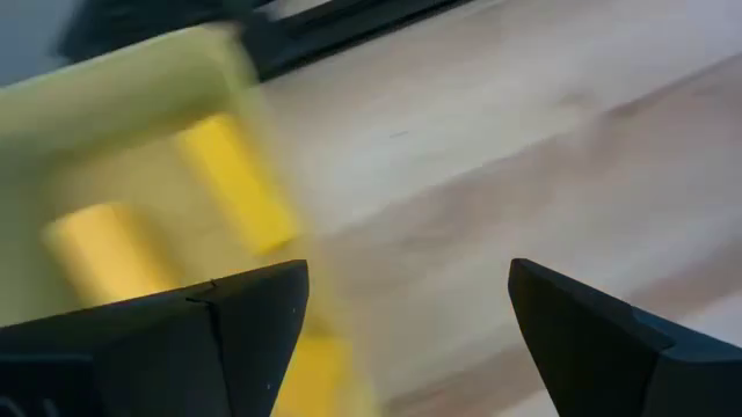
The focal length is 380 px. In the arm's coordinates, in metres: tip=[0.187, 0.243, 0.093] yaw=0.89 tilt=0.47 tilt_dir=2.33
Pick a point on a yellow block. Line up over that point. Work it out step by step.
Yellow block: at (225, 161)
Where the gripper would land: (381, 268)
Error right in the image ~ -0.082 m
Error up in the image ~ 0.056 m
Image right, in the arm's axes = (cos(yaw), sin(yaw)) = (cos(0.89), sin(0.89)) = (0.629, 0.777)
Image up, in the arm's axes = (-sin(yaw), cos(yaw)) = (-0.777, 0.629)
Move = error right * image right + error up * image up = -0.082 * (0.629, 0.777) + 0.056 * (-0.777, 0.629) = (-0.095, -0.028) m
New position = tip + move = (0.187, 0.243) + (-0.095, -0.028) = (0.092, 0.215) m
Length of the move = sqrt((-0.095)**2 + (-0.028)**2) = 0.099 m
Lined up before the move (within 0.02 m)? 0.099 >= 0.02, so no
